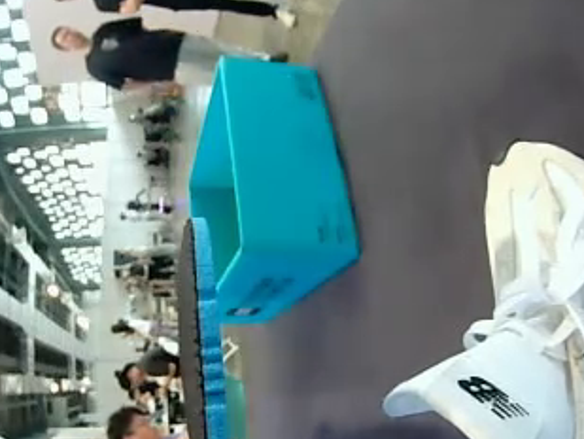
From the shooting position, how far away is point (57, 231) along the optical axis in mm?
6411

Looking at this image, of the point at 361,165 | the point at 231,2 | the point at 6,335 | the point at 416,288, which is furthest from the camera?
the point at 6,335

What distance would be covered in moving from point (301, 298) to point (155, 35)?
7.255ft

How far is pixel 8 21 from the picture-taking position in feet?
13.046

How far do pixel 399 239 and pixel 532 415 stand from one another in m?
0.296

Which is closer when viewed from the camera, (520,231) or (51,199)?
(520,231)

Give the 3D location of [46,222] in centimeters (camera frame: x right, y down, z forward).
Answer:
(-445.3, -15.0, 634.7)

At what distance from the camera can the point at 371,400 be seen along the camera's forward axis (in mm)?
399

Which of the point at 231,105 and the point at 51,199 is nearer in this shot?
the point at 231,105

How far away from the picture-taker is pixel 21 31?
4.200 meters

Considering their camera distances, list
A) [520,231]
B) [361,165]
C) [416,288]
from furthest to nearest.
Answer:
[361,165] > [416,288] > [520,231]

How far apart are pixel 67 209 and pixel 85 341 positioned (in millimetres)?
2504

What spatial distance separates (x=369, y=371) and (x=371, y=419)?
2.09 inches

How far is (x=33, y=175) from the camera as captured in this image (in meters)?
6.118

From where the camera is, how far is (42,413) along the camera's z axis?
5.687 meters

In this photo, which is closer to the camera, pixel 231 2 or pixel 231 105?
pixel 231 105

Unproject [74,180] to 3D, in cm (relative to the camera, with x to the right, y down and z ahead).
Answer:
(-382.2, -86.8, 641.1)

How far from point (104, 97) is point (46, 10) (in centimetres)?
218.2

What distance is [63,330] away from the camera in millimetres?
6280

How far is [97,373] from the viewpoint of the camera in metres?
6.040

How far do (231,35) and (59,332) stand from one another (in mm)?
5884

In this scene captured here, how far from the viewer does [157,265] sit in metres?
6.412

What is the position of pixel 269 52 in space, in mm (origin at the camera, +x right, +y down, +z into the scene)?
(-135, -1419, 3148)
